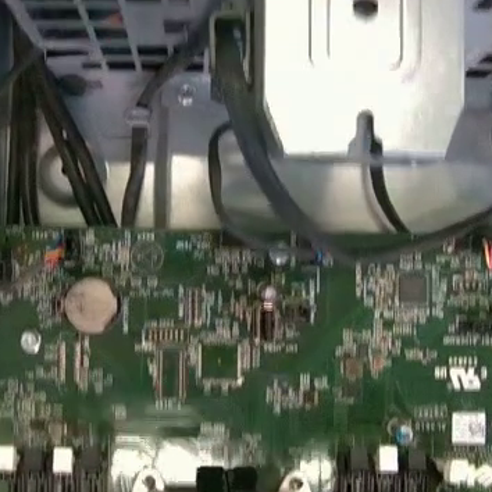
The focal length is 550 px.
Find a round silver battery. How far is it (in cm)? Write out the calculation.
Pixel: (91, 302)
Opposite edges: (71, 285), (110, 324)
Size in pixels = √((110 − 71)² + (324 − 285)²) = 55 px
Real size ≈ 2.1 cm
Distance from the camera = focal length × real size ÷ size in pixels = 550 × 2.1 ÷ 55 = 21.0 cm
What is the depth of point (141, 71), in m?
0.22
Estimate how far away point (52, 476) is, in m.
0.21
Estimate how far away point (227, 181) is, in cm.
22.5
